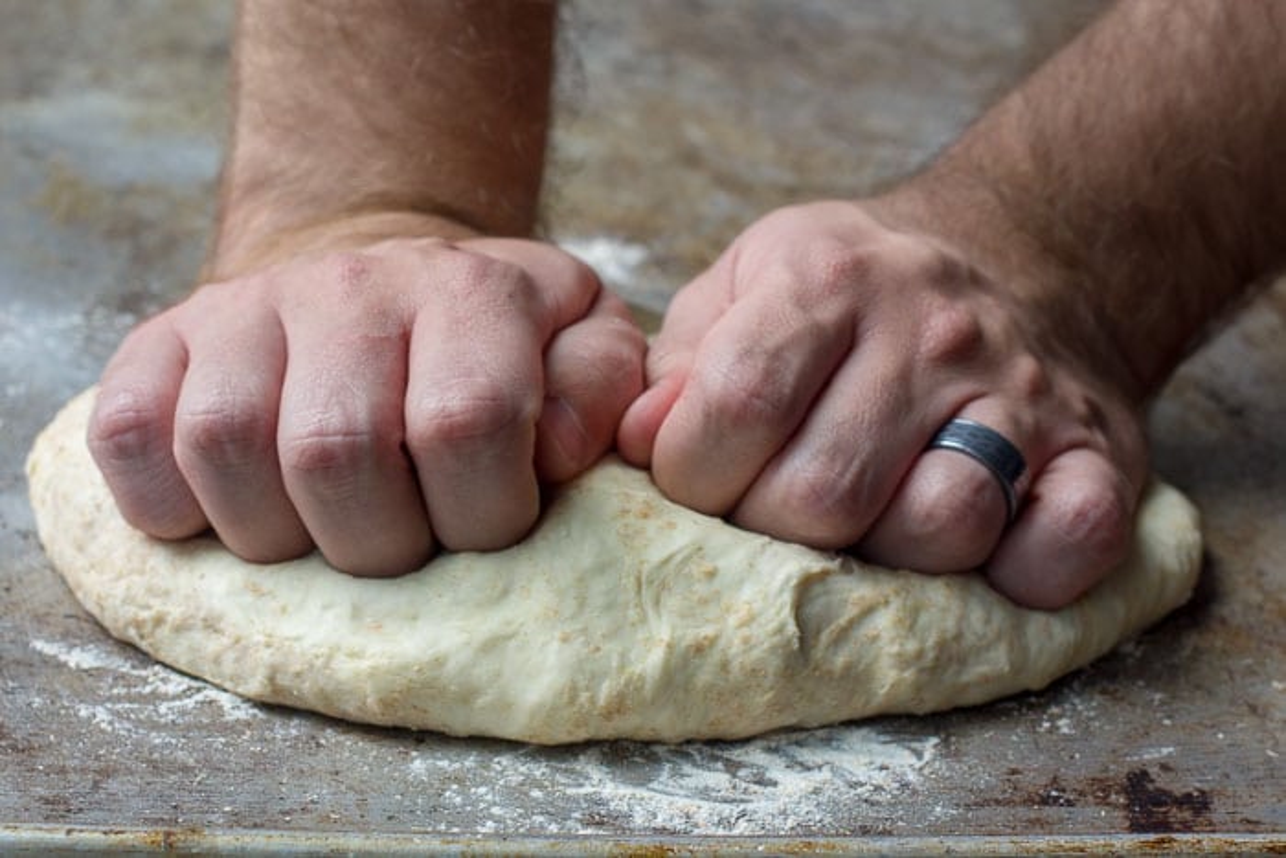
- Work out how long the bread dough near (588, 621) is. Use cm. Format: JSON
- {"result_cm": 21.5}
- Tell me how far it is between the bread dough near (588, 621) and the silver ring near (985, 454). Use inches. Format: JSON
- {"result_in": 3.4}
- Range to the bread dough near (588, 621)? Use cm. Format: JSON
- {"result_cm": 43.8}
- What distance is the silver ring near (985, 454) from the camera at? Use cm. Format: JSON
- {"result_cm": 45.4}
